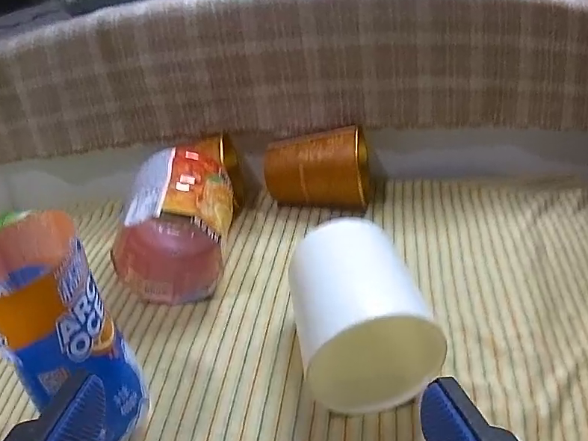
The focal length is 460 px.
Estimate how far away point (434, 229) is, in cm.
36.5
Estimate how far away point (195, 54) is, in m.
0.376
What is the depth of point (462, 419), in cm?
8.9
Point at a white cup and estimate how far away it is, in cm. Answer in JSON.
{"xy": [360, 321], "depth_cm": 20.1}
